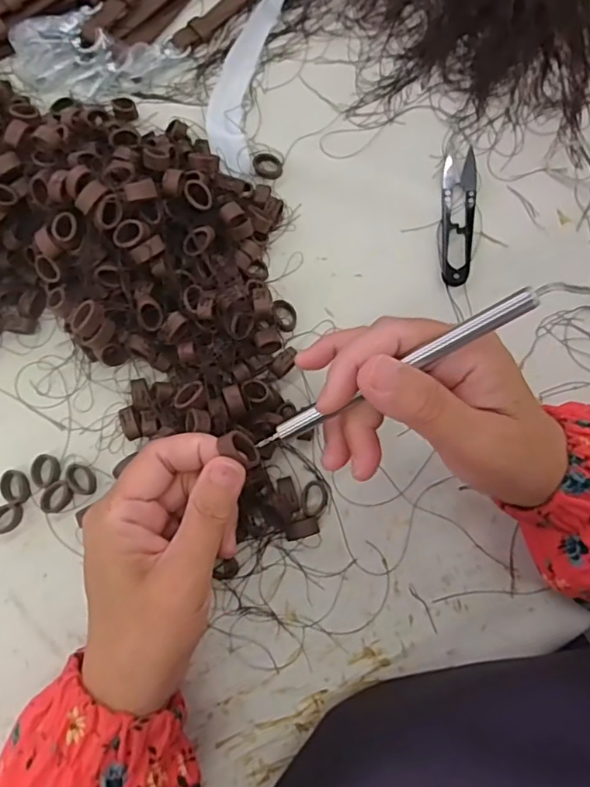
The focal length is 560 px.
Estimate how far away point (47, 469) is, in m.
0.348
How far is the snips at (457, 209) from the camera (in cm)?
38.7
